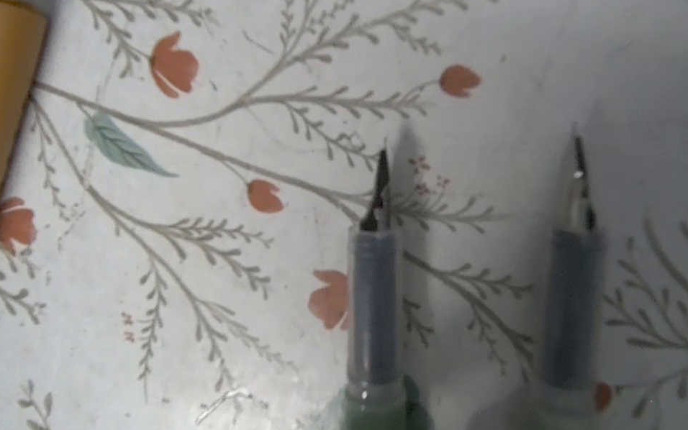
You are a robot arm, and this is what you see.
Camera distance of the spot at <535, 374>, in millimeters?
Approx. 90 millimeters
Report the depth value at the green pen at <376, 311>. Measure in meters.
Approx. 0.092 meters
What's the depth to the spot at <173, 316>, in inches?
Approx. 4.4 inches
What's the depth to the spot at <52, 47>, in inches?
Approx. 4.4 inches
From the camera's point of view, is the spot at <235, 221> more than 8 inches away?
No
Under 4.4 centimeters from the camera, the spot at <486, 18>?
No
